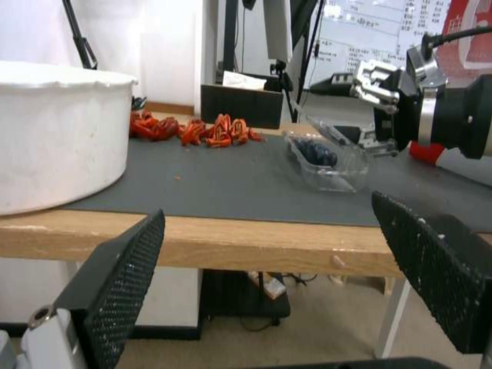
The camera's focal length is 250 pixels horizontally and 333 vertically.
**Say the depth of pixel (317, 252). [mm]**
218 millimeters from the camera.

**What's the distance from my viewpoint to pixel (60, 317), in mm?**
I'd estimate 64 millimeters.

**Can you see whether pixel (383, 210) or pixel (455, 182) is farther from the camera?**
The more distant is pixel (455, 182).

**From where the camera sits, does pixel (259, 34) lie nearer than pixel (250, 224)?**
no

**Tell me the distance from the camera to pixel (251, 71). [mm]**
It's roughly 2678 millimeters from the lens.

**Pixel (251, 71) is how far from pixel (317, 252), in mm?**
Around 2646 millimeters.

